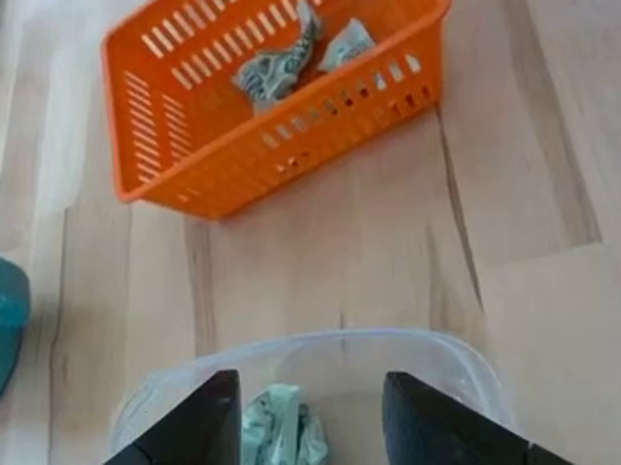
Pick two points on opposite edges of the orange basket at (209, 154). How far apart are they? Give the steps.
Real size ≈ 15.5 cm
Opposite edges: (107, 97), (439, 97)
Apparent size = 439 - 107 = 332 px
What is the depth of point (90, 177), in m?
0.36
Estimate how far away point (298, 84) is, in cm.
28.5
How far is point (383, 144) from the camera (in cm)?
25.4
